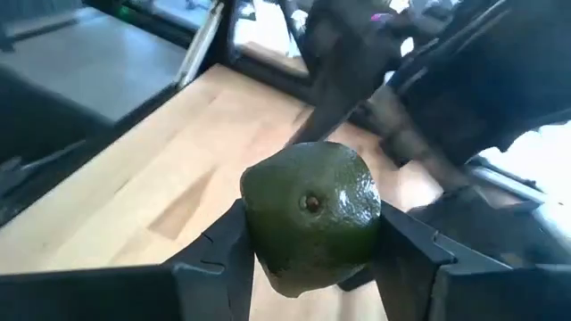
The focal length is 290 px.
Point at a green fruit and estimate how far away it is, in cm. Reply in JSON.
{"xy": [308, 188], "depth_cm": 8.7}
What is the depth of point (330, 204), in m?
0.086
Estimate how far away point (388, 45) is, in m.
0.155
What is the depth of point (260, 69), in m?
0.591
